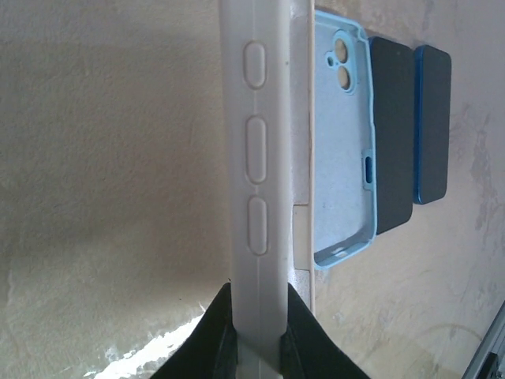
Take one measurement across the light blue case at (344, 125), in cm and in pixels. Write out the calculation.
True size ≈ 15.3 cm
Opposite edges: (344, 18), (344, 259)
Size in the image = 259 − 18 = 241 px
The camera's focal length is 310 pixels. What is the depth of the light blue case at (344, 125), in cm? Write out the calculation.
Depth = focal length × true size / size in the image = 310 × 15.3 / 241 = 19.7 cm
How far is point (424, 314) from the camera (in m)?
0.328
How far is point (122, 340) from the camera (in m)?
0.121
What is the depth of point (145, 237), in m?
0.125
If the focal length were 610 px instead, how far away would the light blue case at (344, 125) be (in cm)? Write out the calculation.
Depth = focal length × true size / size in the image = 610 × 15.3 / 241 = 38.7 cm
